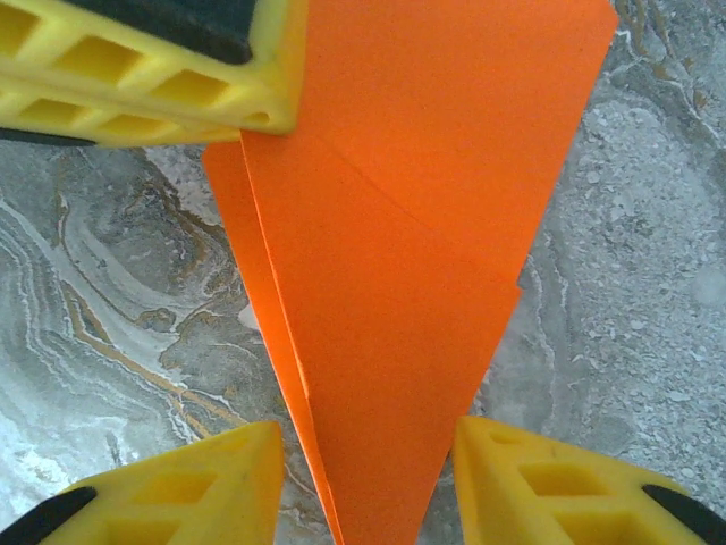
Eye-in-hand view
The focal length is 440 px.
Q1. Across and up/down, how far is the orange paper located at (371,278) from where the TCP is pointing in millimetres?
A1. right by 1 / up by 25

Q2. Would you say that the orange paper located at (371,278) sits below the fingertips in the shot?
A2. no

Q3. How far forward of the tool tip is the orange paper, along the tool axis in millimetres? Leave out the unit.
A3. 26

